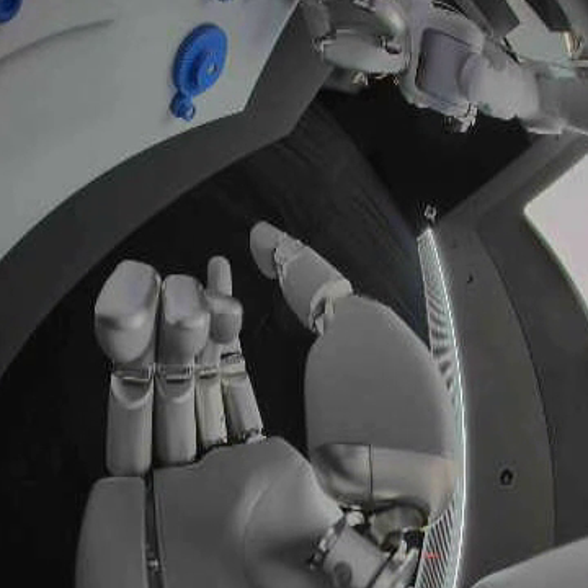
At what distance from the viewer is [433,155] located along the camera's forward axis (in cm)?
218.9

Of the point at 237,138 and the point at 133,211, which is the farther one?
the point at 237,138

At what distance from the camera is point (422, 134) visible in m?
2.101

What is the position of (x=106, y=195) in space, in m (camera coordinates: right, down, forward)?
(-0.201, -0.093, 0.177)

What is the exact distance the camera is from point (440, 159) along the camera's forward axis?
85.84 inches

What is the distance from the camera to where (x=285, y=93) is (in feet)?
1.417

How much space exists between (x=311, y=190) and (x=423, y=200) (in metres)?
2.148

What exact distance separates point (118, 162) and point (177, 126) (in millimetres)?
79

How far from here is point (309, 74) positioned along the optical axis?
451 millimetres

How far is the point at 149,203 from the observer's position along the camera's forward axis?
0.903 ft

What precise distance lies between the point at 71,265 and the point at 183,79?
0.685 feet

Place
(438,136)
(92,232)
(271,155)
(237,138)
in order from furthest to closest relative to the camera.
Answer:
(438,136) → (271,155) → (237,138) → (92,232)

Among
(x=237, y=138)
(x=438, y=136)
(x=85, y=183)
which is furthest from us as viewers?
(x=438, y=136)

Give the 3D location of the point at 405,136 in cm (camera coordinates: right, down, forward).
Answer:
(132.2, -145.7, 217.3)

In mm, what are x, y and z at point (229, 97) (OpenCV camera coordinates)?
(-82, -222, 254)

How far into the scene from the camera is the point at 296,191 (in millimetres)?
1081

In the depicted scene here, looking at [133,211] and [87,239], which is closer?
[87,239]

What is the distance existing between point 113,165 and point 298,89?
478mm

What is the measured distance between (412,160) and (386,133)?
41.3 centimetres

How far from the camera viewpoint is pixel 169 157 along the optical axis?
24.8cm

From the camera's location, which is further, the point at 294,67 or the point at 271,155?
the point at 271,155

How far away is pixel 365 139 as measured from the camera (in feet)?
7.570

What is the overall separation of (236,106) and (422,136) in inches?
106.48
